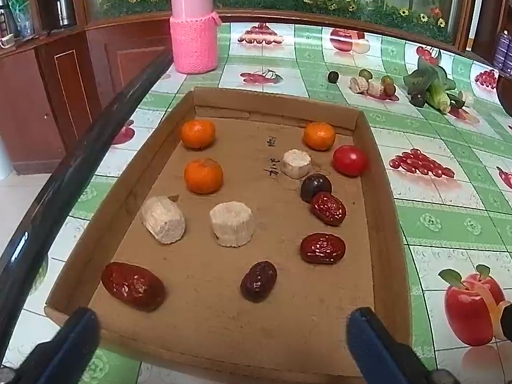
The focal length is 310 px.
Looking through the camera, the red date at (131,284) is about 18.4cm away.
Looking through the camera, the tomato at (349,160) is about 27.4cm away.
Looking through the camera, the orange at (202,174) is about 25.3cm away.
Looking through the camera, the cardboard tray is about 17.7cm away.
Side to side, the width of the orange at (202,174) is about 3.3cm.
